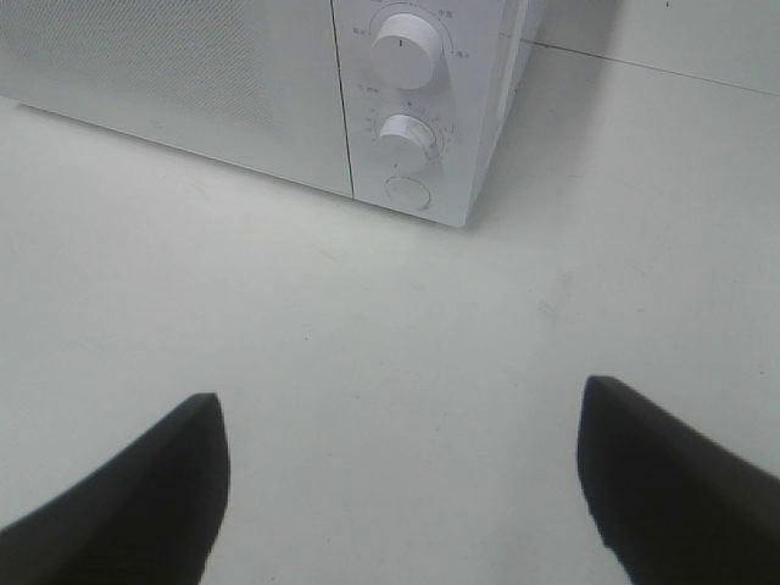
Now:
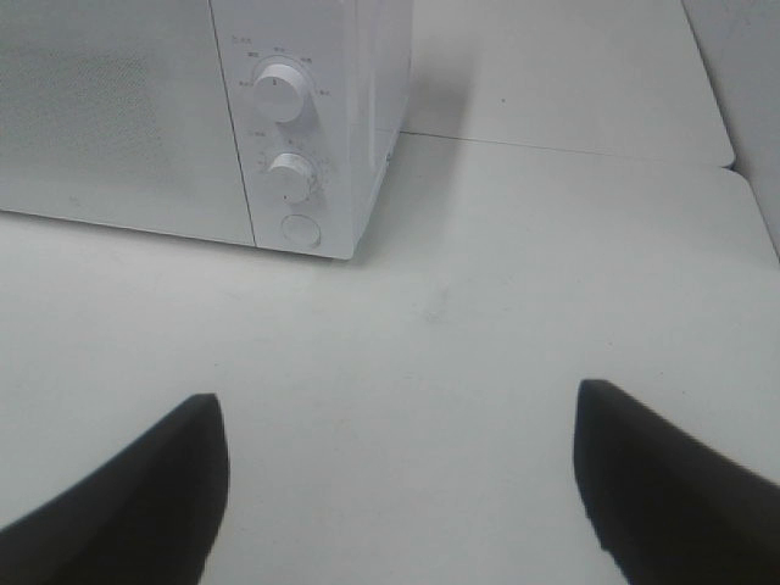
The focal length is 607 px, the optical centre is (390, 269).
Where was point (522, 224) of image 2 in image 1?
[670, 192]
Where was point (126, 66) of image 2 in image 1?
out of view
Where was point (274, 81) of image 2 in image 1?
[401, 41]
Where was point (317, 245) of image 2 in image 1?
[425, 209]
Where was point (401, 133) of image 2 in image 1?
[534, 46]
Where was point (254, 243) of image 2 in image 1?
[352, 194]
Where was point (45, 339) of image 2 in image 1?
[130, 290]
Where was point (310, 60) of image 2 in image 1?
[450, 14]
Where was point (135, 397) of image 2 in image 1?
[221, 373]
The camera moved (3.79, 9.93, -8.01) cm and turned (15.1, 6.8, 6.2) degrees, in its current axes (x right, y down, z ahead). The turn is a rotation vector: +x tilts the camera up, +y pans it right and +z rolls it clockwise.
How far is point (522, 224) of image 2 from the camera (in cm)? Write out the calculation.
Same point in image 1: (670, 192)
Lens distortion: small
With the camera's turn undone = (670, 192) rotated by (-15.1, -6.8, -6.2) degrees = (585, 328)
Disparity in y = 328 − 224 = 104 px
Pixels from centre = 328 − 269 = 59 px
Depth = (focal length × move down − pixels from centre × move ahead) ÷ disparity = (607 × 9.93 − 59 × (-8.01)) ÷ 104 = (6027.51 − (-472.59)) ÷ 104 = 6500.1 ÷ 104 = 62.5 cm
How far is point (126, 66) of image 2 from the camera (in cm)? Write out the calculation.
Same point in image 1: out of view, so can't triangulate
Depth ≈ 45.5 cm
